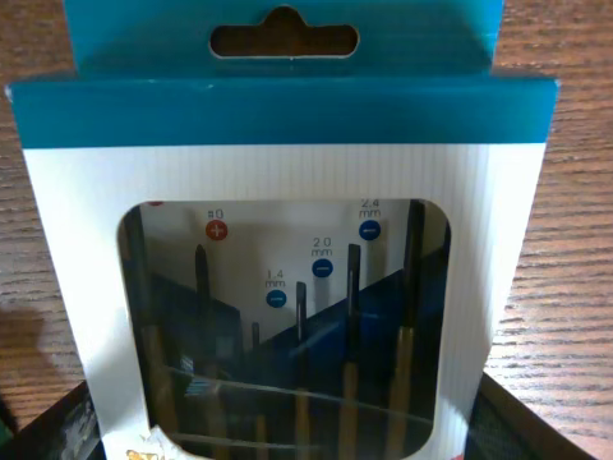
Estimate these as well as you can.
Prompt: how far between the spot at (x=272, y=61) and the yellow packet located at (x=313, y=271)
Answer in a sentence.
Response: No yellow packet in view, so I can't say.

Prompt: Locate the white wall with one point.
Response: I don't see a white wall.

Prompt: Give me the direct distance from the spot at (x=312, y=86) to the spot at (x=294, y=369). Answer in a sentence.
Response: The distance from the spot at (x=312, y=86) to the spot at (x=294, y=369) is 5.1 centimetres.

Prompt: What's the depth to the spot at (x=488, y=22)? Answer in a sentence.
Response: The spot at (x=488, y=22) is at a depth of 6.2 centimetres.

